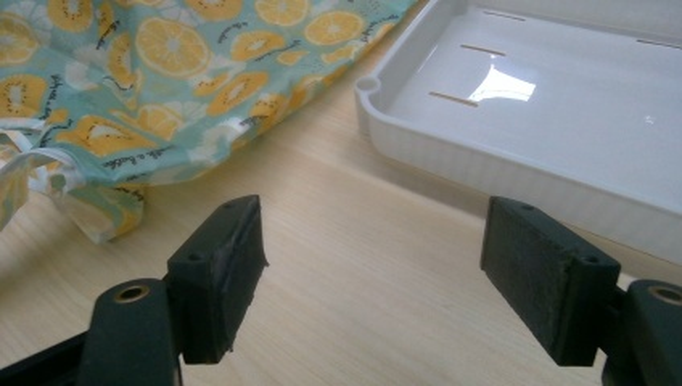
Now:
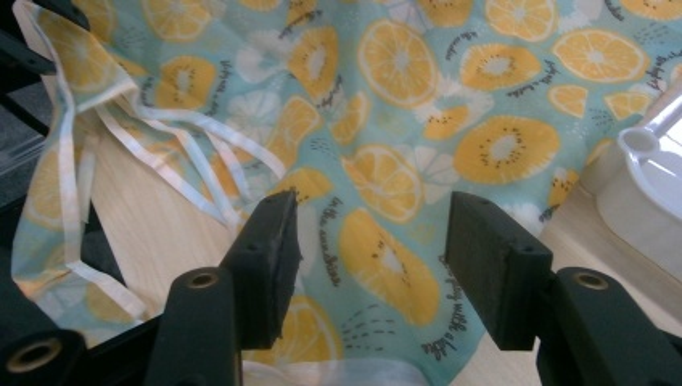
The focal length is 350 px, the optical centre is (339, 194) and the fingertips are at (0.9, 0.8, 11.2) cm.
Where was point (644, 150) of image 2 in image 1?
[369, 89]
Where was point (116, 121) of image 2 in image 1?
out of view
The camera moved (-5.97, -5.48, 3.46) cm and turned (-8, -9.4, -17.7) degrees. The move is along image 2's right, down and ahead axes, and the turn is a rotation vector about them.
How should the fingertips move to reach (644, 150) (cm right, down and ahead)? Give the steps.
Match in image 1: (369, 89)
Lens distortion: small
Without the rotation = (369, 89) rotated by (8, 9.4, 17.7) degrees = (472, 54)
Shift in x = 472 − 644 = -172 px
Pixels from centre = 472 − 339 = 133 px
Depth = (focal length × move right − pixels from centre × move ahead) / shift = (350 × (-5.97) − 133 × 3.46) / (-172) = (-2089.5 − 460.18) / (-172) = -2549.68 / (-172) = 14.8 cm
Right of the camera = (x − centre x) × depth / focal length = (644 − 339) × 14.8 / 350 = 12.9 cm
Down from the camera = (y − centre y) × depth / focal length = (150 − 194) × 14.8 / 350 = -1.9 cm
From the fingertips = (right, down, depth) − fingertips = (12.9, -1.9, 14.8) − (0.9, 0.8, 11.2) = (12.0, -2.7, 3.6) cm
Between the fingers? no
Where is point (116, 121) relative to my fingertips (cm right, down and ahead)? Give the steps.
Match in image 1: out of view, so can't triangulate
Depth ≈ 22.1 cm
Right of the camera = (x − centre x) × depth / focal length = (116 − 339) × 22.1 / 350 = -14.1 cm
Down from the camera = (y − centre y) × depth / focal length = (121 − 194) × 22.1 / 350 = -4.6 cm
From the fingertips = (right, down, depth) − fingertips = (-14.1, -4.6, 22.1) − (0.9, 0.8, 11.2) = (-15.0, -5.4, 10.9) cm
Between the fingers? no
